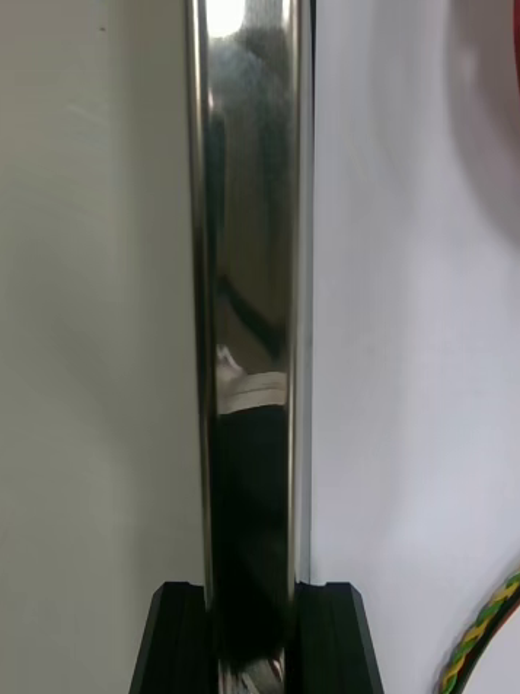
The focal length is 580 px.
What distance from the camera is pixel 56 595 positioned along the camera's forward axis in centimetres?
13.6

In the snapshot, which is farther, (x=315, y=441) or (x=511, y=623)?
(x=511, y=623)

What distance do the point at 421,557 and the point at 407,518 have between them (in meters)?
0.012

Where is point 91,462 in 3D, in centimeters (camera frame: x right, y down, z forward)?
(-3.7, 2.5, 12.6)

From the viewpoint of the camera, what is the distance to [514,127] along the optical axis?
0.113 metres

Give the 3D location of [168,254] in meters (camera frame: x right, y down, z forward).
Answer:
(-0.018, -0.019, 0.114)

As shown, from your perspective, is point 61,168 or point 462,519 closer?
point 61,168

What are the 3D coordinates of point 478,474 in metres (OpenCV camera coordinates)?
(0.052, 0.030, 0.137)

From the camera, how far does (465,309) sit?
0.399 ft

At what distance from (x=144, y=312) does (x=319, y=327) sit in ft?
0.119

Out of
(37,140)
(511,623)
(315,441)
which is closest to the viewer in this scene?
(37,140)

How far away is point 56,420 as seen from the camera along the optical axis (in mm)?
122

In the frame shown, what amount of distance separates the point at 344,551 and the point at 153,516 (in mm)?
46

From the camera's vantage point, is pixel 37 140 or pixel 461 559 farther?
pixel 461 559

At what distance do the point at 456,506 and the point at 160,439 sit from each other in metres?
0.071

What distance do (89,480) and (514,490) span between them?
3.92 inches

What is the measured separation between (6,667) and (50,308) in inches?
3.58

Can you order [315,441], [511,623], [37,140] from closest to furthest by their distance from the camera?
[37,140], [315,441], [511,623]

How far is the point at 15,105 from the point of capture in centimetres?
10.2

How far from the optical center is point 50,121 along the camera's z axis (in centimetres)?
10.4

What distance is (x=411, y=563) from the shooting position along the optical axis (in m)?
0.143

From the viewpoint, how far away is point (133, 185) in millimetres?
109

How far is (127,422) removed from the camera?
0.124 m
